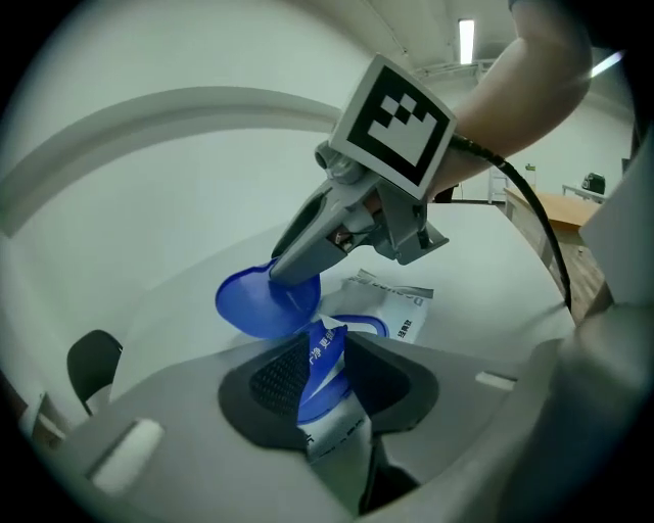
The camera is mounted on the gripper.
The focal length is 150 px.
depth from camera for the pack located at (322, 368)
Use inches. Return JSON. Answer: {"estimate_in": 4.1}
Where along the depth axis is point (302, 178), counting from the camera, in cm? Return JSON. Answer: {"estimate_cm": 93.2}
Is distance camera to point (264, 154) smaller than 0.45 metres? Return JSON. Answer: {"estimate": false}
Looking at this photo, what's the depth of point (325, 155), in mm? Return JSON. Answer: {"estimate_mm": 122}
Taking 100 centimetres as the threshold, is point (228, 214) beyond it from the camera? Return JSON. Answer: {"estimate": false}
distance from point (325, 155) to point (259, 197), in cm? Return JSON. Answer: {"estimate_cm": 75.4}
